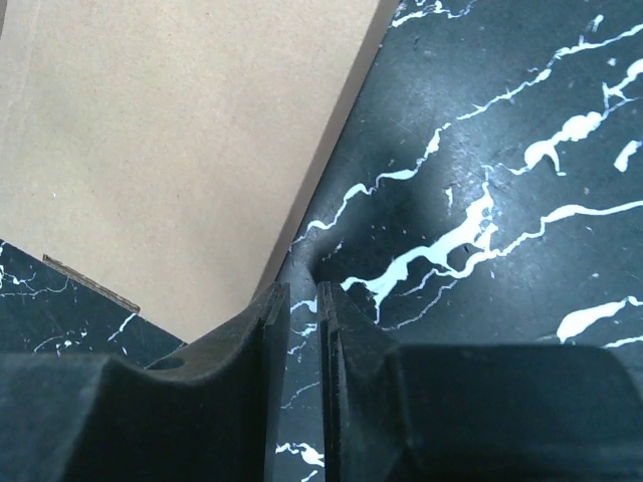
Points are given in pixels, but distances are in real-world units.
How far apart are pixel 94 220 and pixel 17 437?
14.3 cm

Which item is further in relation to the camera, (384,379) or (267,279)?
(267,279)

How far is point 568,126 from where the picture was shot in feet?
0.474

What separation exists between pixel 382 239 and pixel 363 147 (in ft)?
0.128

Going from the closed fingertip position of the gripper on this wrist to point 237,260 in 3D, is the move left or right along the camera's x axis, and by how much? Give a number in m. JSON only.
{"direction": "left", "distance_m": 0.023}

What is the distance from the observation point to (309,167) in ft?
0.458

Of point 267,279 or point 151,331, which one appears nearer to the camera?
point 267,279

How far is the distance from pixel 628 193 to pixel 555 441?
0.154 metres

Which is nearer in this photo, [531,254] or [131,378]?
[131,378]

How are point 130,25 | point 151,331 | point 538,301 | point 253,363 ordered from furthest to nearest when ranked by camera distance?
point 151,331
point 538,301
point 130,25
point 253,363

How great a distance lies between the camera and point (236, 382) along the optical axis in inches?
2.95

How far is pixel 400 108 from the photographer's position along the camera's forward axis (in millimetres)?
156

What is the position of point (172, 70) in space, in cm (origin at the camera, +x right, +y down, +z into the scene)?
(-5.3, -6.1, 13.8)

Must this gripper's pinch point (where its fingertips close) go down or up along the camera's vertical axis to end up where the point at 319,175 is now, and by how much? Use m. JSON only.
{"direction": "up", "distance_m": 0.045}

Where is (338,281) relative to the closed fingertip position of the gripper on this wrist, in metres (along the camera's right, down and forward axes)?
(0.015, 0.000, 0.026)

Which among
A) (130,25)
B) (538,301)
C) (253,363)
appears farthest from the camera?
(538,301)

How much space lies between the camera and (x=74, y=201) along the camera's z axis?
6.04 inches

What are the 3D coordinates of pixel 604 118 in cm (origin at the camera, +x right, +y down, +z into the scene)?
(10.2, -4.6, 14.2)

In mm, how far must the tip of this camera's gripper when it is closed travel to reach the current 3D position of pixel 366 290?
37

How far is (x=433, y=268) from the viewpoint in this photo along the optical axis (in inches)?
6.52

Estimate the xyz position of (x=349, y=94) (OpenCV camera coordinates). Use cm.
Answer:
(1.0, -5.5, 14.5)

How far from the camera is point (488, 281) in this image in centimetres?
16.2

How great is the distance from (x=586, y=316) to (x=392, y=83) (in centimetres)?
12.1

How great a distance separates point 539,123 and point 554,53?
0.95 inches

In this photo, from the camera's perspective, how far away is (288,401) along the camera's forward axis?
194 millimetres

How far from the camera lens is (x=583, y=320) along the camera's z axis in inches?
6.18

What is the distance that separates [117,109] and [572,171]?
6.69 inches
